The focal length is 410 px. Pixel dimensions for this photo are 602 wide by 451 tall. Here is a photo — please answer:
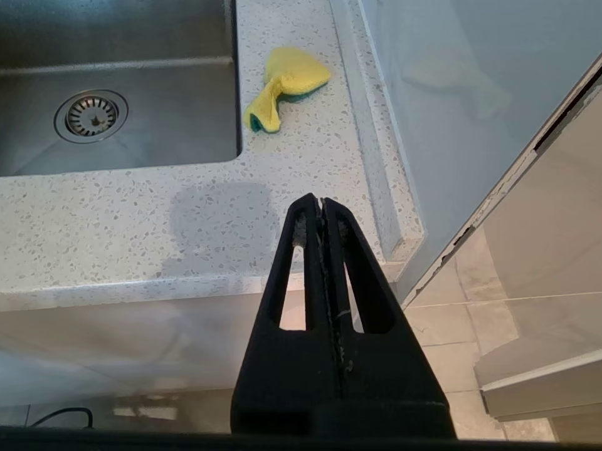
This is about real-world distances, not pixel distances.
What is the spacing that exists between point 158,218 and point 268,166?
0.292 feet

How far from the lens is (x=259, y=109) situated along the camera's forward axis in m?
0.306

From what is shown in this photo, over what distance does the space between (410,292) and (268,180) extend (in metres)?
0.128

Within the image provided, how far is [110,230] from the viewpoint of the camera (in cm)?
27.5

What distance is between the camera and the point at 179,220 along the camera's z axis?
0.920 ft

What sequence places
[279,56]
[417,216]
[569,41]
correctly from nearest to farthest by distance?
1. [569,41]
2. [417,216]
3. [279,56]

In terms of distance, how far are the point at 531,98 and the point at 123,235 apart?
246 mm

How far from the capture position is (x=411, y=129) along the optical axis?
24.8 centimetres

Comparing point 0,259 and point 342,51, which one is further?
point 342,51

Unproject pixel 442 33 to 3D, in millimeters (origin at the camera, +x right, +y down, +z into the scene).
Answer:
(71, -96, 205)

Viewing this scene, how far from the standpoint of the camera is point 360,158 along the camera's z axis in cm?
30.9

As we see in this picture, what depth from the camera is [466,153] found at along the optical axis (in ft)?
0.636

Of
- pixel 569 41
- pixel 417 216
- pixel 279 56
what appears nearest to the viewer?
pixel 569 41

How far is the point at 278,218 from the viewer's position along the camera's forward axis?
0.284 m

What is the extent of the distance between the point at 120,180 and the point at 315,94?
173mm

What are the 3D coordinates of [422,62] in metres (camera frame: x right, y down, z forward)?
(0.068, -0.091, 0.228)

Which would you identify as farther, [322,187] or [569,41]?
[322,187]

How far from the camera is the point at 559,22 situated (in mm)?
133

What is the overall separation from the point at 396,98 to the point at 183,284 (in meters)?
0.185

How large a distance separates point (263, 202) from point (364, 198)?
7.2 cm

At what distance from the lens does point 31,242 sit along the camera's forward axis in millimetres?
269

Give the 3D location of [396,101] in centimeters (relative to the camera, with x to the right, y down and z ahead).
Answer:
(6.2, -8.2, 26.9)
